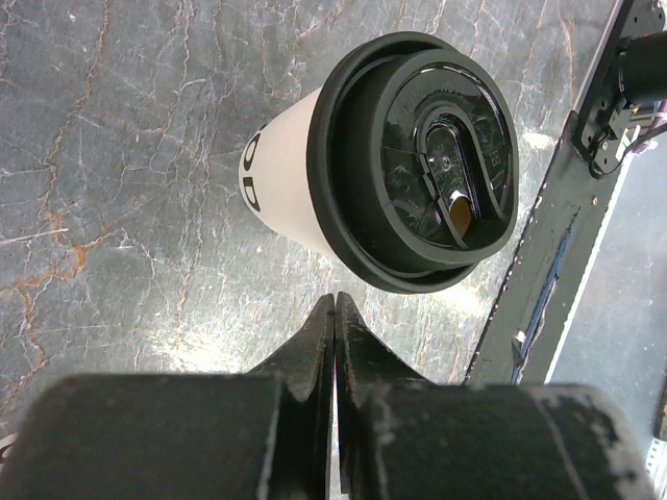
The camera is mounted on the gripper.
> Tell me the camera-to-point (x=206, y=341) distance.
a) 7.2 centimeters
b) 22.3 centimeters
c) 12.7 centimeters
b)
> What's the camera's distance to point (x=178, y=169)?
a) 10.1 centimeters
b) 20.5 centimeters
b)
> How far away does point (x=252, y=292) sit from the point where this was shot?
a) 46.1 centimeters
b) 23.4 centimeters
b)
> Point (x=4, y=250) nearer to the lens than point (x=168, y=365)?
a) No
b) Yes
b)
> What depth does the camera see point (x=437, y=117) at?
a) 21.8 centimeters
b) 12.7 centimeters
b)
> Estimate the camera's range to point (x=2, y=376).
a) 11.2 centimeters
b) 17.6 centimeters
b)
